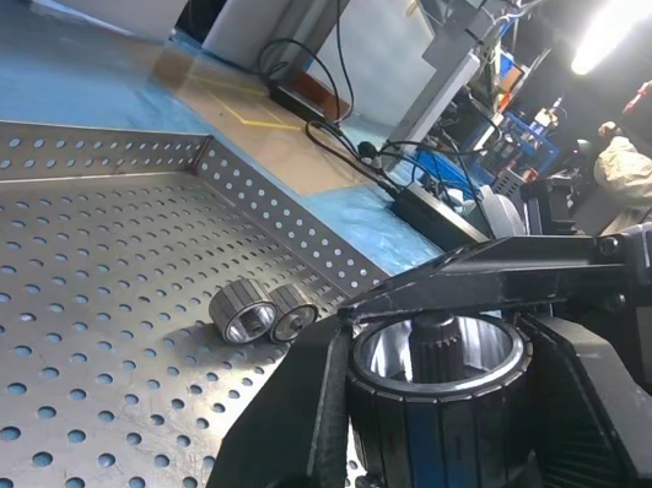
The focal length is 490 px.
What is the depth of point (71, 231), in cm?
26.6
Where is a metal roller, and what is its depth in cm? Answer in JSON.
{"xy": [437, 400], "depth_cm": 7.5}
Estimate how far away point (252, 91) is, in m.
0.83
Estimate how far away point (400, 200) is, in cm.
78.5
